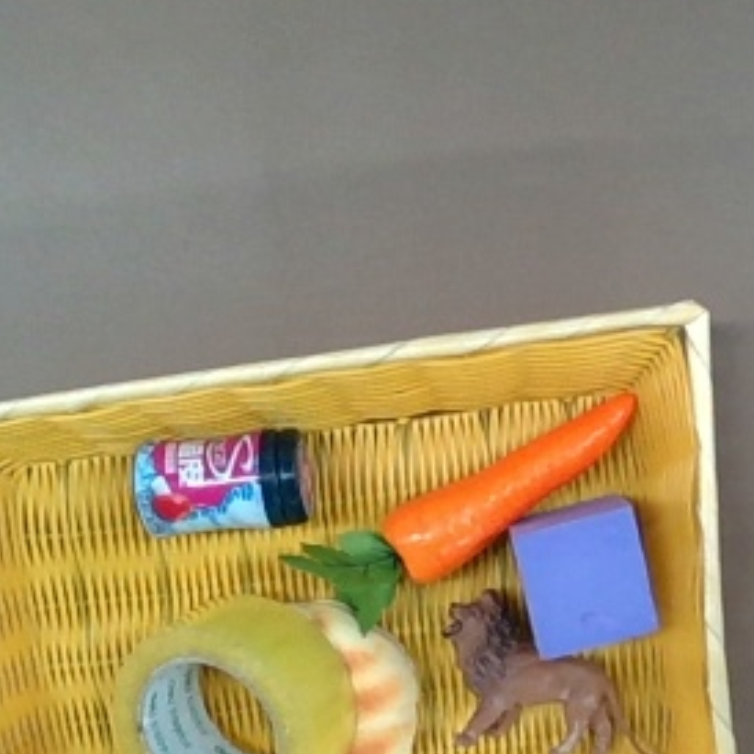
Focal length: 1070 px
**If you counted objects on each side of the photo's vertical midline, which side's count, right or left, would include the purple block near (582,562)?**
right

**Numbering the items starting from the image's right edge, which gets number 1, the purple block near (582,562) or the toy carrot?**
the purple block

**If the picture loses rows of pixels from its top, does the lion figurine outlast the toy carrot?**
yes

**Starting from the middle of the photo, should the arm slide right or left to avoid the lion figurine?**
left

